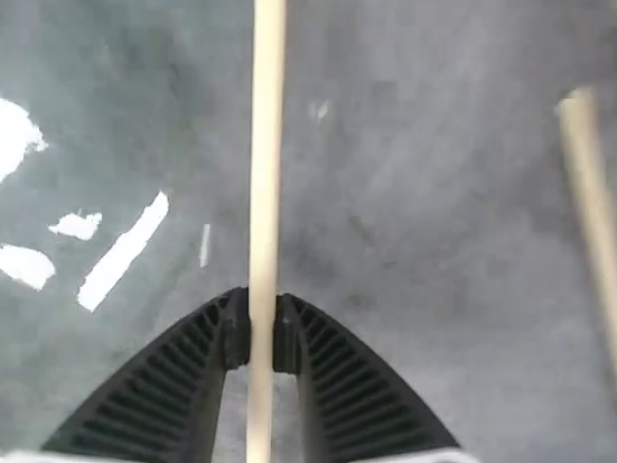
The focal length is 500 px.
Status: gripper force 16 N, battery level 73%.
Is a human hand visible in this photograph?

No, there is no human hand visible in the photograph.

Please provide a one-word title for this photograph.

Gripping

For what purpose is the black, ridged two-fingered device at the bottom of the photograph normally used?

Grasping and holding objects

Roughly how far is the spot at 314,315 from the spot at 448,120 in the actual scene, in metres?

0.066 m

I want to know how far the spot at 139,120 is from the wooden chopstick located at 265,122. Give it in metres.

0.043 m

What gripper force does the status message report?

The status message reports a gripper force of 16 N.

